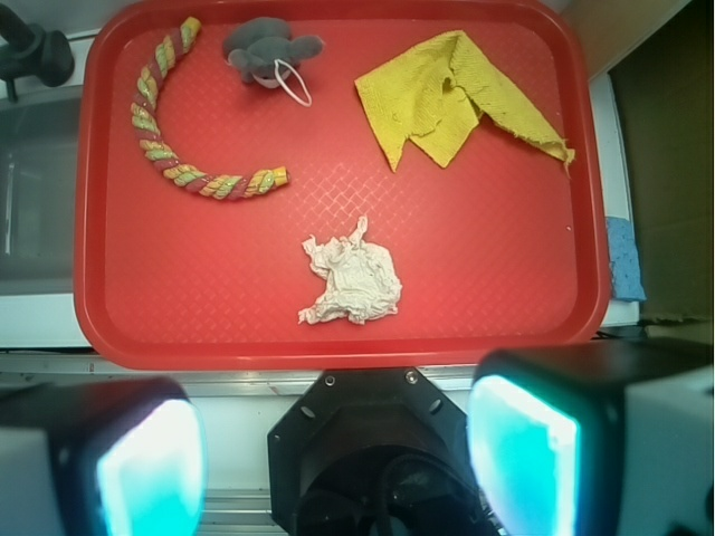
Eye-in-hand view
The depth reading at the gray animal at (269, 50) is 25.7 cm.
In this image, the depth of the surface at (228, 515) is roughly 27.3 cm.
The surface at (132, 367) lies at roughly 27.1 cm from the camera.
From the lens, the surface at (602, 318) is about 27.7 cm away.
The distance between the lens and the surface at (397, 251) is 28.8 cm.
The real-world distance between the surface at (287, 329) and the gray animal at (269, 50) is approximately 20.5 cm.
